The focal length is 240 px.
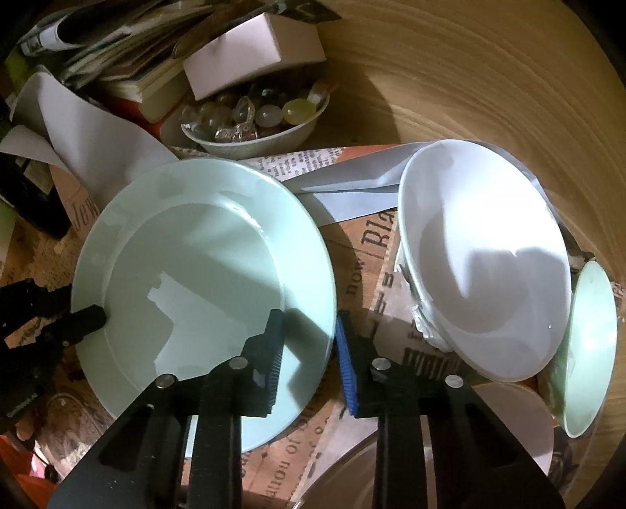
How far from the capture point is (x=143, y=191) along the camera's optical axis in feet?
0.413

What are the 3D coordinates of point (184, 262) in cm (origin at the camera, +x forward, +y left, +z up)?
(12.6, 7.1, -0.3)

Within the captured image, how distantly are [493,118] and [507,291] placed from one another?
0.131 meters

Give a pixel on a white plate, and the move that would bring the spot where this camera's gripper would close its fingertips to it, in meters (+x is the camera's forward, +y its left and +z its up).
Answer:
(481, 282), offset (-0.006, -0.108, 0.020)

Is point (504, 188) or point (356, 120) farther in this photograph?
point (356, 120)

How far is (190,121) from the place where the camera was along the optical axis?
0.127 meters

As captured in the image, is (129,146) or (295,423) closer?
(295,423)

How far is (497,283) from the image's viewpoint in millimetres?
122

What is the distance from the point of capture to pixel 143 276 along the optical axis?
4.82 inches

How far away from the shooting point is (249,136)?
12.2 centimetres

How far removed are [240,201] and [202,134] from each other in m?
0.052

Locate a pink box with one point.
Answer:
[254, 51]

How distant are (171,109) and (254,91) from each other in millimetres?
64

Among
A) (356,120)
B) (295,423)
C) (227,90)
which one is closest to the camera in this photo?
(295,423)

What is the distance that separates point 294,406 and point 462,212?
0.147 m

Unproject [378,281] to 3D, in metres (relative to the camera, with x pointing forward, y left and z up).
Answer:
(0.126, -0.037, -0.013)

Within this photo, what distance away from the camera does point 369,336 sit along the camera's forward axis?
0.377ft

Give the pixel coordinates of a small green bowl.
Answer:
(591, 352)

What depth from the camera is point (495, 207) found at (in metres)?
0.125

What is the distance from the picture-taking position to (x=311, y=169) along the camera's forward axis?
0.128 metres
